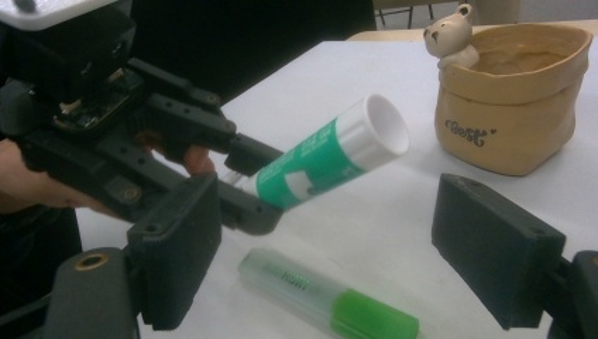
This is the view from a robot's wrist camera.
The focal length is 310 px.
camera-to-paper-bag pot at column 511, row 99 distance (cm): 17.3
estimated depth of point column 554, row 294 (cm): 6.5
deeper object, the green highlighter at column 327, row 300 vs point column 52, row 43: green highlighter at column 327, row 300
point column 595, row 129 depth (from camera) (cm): 21.6
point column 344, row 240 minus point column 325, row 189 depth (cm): 8.7
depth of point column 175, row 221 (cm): 6.9
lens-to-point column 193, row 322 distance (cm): 20.6
